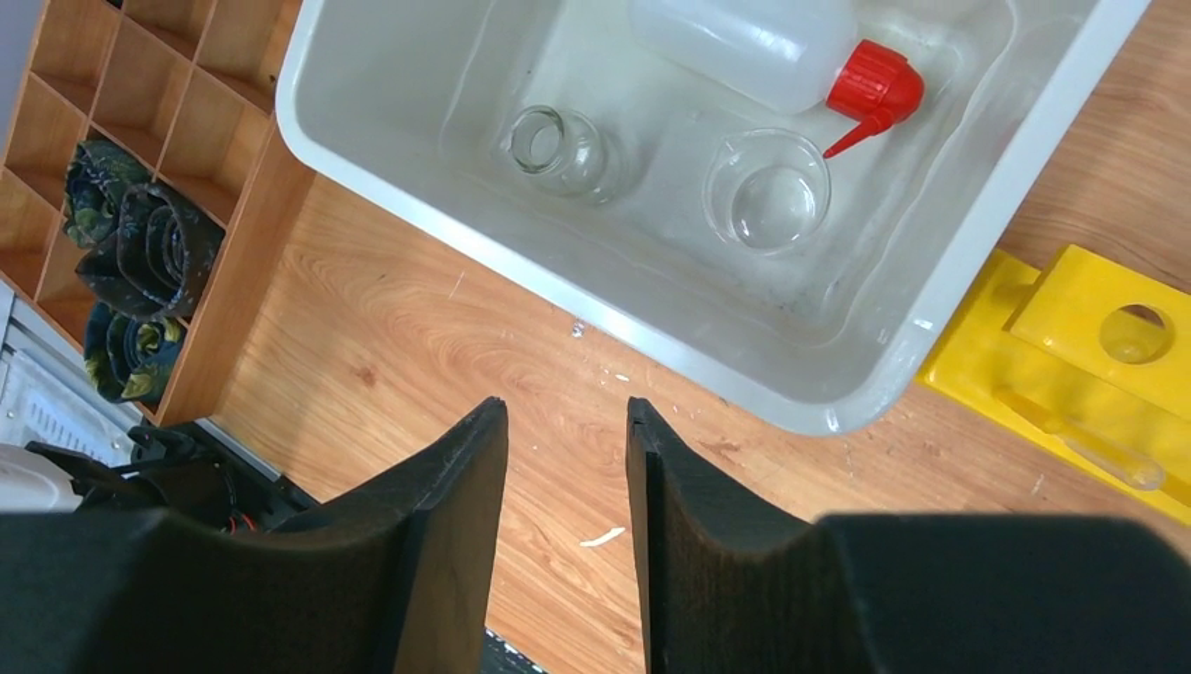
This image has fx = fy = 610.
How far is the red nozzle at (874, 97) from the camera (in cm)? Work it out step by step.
True size ≈ 5.1 cm
Edge pixels: (850, 147), (897, 52)
Size in the image = √((897 - 850)² + (147 - 52)²) = 106 px
Distance from the camera = focal length · true size / size in the image = 610 · 5.1 / 106 = 29.3 cm
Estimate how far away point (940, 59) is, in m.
0.302
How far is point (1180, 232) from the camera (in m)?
0.280
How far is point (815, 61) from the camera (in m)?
0.287
